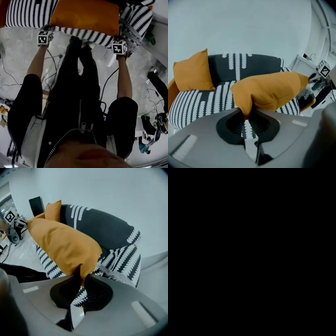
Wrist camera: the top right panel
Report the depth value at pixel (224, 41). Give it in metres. ~0.366 m
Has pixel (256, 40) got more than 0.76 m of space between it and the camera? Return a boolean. False
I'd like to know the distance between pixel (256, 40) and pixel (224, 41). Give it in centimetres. ~33.2 cm
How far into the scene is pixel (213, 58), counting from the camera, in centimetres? ~39.4 cm
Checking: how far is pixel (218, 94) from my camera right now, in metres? ~0.400 m
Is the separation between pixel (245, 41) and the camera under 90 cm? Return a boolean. True
